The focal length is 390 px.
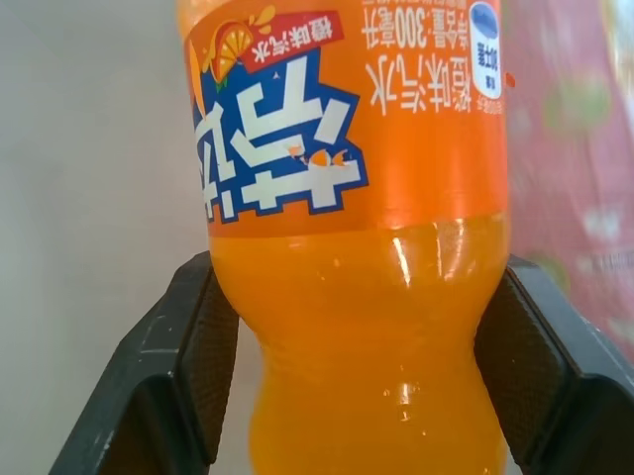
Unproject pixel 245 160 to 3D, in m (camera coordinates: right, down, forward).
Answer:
(-0.011, -0.013, 0.063)

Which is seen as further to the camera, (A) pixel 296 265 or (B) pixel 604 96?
(B) pixel 604 96

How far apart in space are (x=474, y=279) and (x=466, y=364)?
1.7 centimetres

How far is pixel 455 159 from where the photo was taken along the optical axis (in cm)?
6.0

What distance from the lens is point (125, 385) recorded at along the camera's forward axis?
0.06 metres

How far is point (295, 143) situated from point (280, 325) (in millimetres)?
30

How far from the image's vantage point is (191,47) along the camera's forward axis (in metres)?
0.07

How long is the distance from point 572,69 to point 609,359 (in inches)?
6.40

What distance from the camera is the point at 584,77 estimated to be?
0.549 ft

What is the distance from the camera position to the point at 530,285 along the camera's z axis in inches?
2.73

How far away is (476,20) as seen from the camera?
0.202 ft

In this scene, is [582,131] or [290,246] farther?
[582,131]

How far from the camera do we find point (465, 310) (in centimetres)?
6.4

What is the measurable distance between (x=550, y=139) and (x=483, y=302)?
147 millimetres

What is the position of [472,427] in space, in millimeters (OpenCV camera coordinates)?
(28, 34, 69)

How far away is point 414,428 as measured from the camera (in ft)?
0.22

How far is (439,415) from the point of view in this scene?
0.221ft

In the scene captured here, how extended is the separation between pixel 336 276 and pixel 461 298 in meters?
0.02

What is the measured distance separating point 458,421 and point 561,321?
0.080ft

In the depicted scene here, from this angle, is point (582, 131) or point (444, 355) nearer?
point (444, 355)

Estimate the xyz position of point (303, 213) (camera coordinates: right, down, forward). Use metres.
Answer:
(-0.002, -0.004, 0.060)
